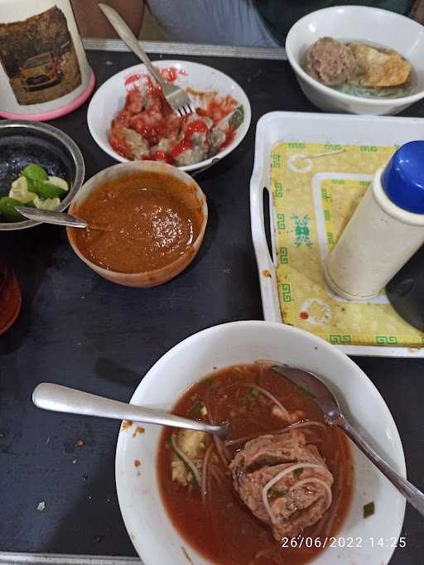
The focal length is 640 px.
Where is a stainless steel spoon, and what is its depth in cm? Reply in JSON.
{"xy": [112, 408], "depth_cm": 39.7}
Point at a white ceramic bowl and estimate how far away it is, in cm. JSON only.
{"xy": [185, 80], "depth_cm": 66.0}
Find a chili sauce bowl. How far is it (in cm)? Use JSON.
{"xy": [179, 192], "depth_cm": 55.5}
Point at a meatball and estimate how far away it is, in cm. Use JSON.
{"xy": [282, 482], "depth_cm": 40.1}
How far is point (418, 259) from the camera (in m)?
0.494
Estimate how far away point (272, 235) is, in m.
0.584
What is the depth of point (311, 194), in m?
0.612
